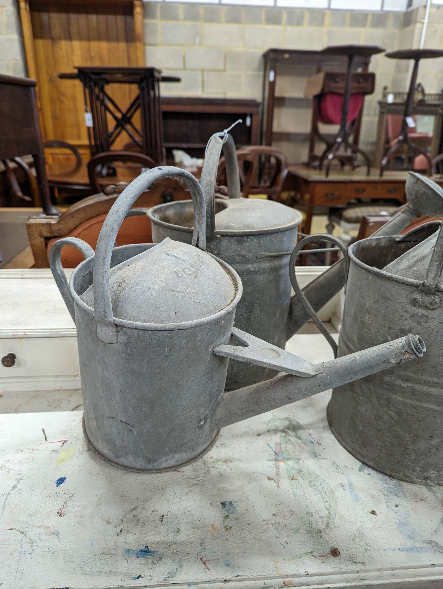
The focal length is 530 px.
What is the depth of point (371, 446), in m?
0.835
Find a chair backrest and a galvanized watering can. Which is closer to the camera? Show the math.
Chair backrest: at (95, 218), depth ≈ 136.9 cm
Galvanized watering can: at (176, 343), depth ≈ 67.9 cm
Comparison: 67.9 < 136.9
Closer to the camera: galvanized watering can
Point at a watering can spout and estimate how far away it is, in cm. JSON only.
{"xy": [302, 374], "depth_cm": 70.6}
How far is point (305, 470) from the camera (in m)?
0.849
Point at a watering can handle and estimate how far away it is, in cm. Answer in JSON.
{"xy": [113, 231], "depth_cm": 63.7}
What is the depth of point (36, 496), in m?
0.780
